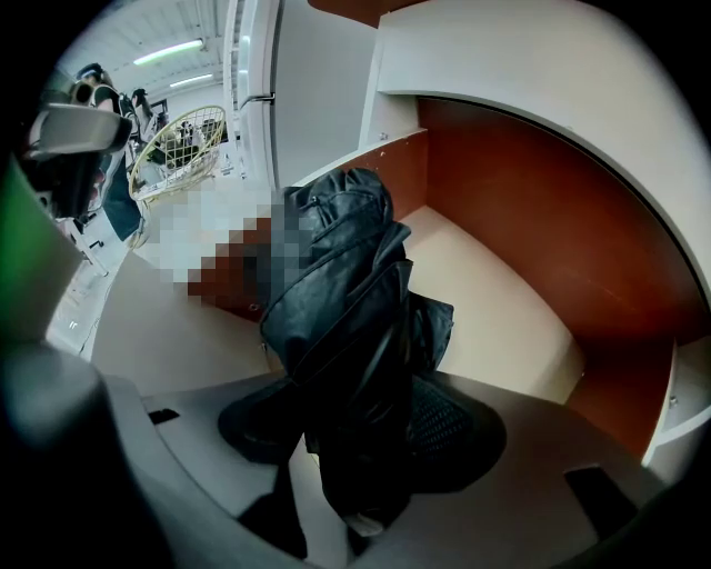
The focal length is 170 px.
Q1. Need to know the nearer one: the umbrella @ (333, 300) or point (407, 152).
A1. That's the umbrella @ (333, 300).

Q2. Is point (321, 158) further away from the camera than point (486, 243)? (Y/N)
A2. Y.

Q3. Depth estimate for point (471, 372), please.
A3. 12.4 cm, roughly.

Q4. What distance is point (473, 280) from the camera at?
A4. Depth: 15.5 cm.

